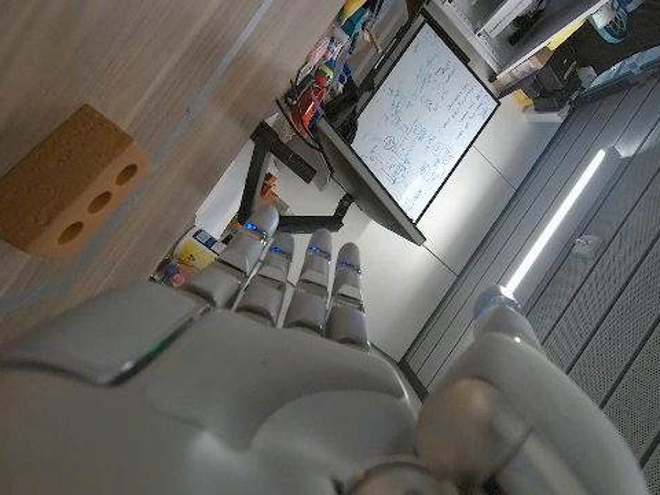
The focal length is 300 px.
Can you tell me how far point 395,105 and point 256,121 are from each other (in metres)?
1.710

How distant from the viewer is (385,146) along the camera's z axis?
2.088m

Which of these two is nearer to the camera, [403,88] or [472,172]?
[403,88]

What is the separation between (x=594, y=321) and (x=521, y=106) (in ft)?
5.736

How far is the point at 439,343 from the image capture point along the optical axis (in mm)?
2249

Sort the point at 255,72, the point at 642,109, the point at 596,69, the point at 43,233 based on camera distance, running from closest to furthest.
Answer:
the point at 43,233 → the point at 255,72 → the point at 642,109 → the point at 596,69

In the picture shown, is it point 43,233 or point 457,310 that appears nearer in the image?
point 43,233

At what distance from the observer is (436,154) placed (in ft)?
6.978

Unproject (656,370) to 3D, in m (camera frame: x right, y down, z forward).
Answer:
(1.267, 0.442, 1.034)

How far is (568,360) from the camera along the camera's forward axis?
1349 millimetres

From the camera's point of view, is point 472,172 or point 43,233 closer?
point 43,233

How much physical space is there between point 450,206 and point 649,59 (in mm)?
1582

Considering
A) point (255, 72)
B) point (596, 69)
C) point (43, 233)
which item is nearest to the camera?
point (43, 233)

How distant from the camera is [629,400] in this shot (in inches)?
41.62

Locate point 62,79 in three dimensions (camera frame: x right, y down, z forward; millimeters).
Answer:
(-167, -98, 216)

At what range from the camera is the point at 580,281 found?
1.516 m

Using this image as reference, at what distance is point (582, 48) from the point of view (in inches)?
76.49

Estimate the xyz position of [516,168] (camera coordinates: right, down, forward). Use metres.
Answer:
(1.582, -0.618, 2.426)

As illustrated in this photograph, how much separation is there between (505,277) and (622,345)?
882 mm

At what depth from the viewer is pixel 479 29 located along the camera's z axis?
202.8 centimetres

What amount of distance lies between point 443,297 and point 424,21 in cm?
190.0

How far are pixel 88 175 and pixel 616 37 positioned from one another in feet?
8.572

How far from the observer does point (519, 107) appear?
235.8cm
